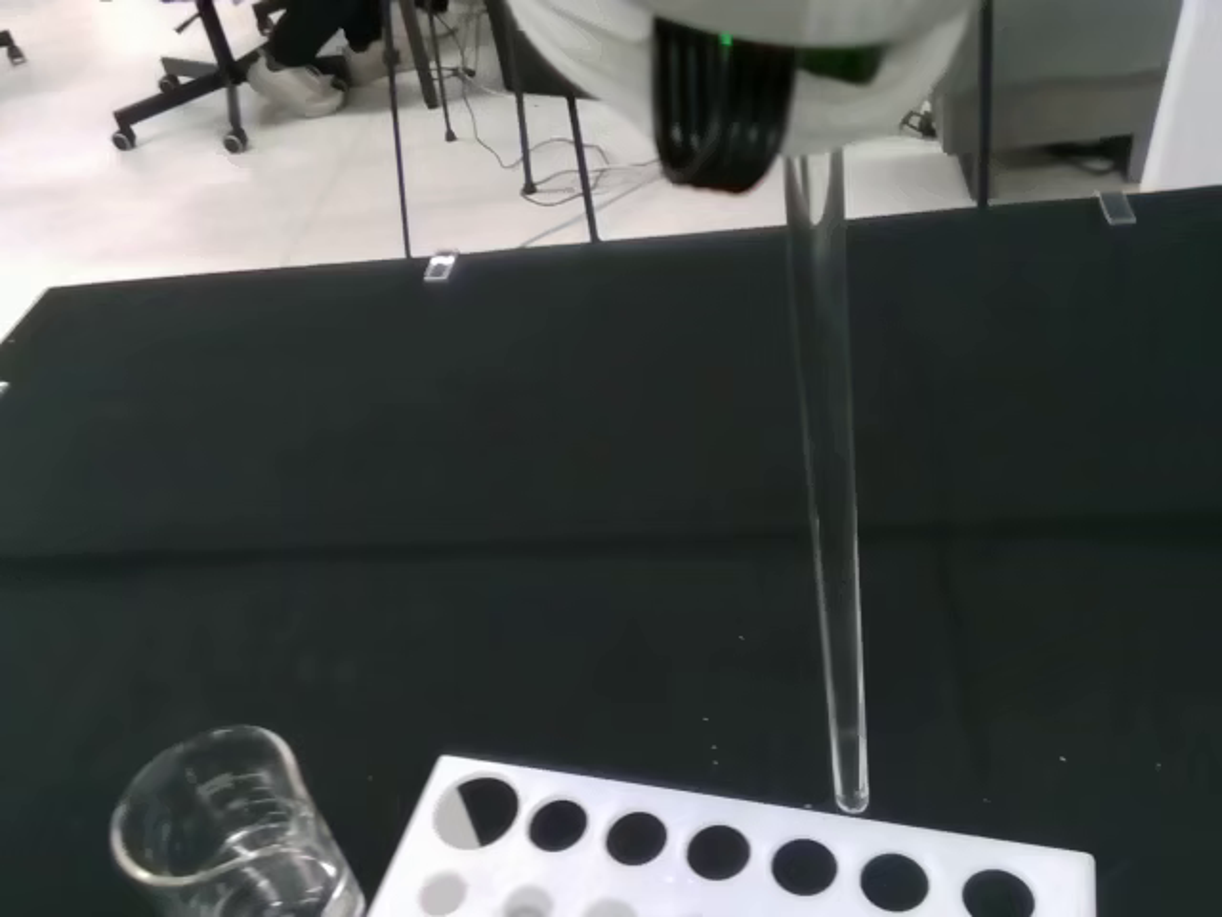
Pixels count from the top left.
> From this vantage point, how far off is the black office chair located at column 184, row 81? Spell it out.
three hundred thirty-seven centimetres
